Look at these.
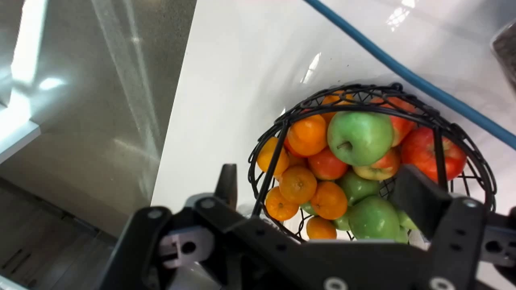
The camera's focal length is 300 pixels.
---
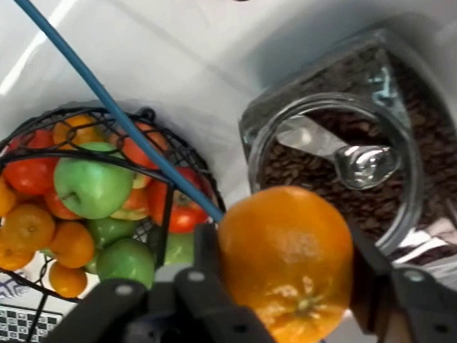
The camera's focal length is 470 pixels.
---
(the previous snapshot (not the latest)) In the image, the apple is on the right.
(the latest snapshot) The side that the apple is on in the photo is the left.
